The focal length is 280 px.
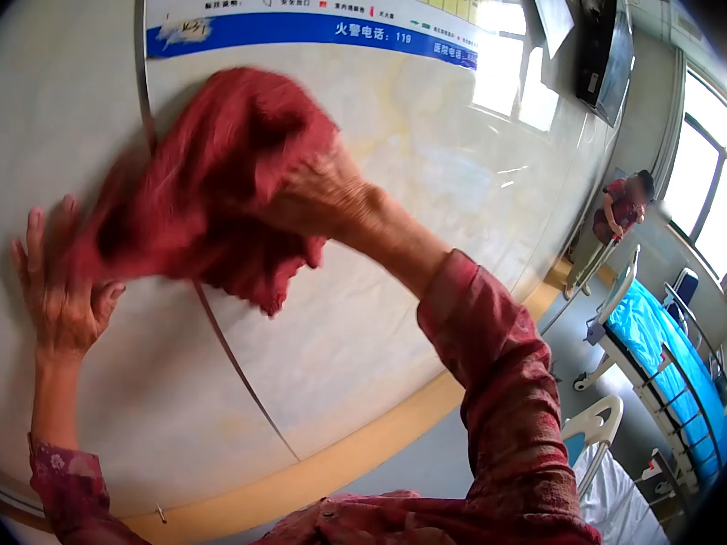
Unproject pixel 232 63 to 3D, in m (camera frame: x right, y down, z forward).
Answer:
(-0.086, -0.142, 0.134)

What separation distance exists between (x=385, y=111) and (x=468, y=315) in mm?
208

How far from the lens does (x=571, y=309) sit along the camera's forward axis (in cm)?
162.9

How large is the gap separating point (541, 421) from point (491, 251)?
168.7 centimetres

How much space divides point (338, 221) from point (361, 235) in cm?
2.2

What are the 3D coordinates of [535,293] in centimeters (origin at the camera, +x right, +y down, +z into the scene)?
(125.5, 15.3, 175.5)

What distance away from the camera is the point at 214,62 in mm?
126

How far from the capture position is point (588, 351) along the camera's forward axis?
4.514 ft

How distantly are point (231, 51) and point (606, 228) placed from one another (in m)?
2.271

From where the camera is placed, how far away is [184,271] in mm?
212

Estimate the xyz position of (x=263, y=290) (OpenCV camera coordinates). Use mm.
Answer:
(-107, 20, 284)

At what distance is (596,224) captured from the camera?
1440mm

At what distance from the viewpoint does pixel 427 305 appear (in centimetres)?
24.7

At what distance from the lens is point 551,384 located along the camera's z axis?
0.191 m

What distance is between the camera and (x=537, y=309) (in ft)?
5.412

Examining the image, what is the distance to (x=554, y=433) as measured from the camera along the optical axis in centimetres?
15.6

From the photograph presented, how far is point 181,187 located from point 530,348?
29.5 cm

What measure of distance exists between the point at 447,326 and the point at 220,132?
9.25 inches
